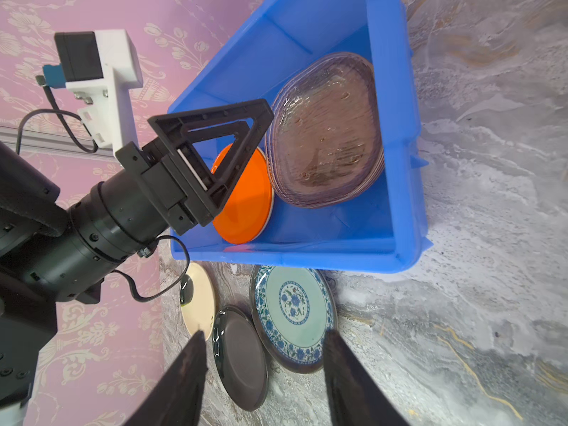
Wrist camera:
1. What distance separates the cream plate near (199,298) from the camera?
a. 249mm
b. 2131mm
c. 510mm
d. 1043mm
c.
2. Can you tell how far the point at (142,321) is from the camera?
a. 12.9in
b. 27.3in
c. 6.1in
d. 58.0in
b.
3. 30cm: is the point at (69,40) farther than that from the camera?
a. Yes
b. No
b.
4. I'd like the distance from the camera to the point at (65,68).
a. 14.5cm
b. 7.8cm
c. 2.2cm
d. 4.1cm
a.
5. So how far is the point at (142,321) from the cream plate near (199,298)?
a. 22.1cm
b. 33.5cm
b.
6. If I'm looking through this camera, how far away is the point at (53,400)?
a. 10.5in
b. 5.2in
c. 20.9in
c.
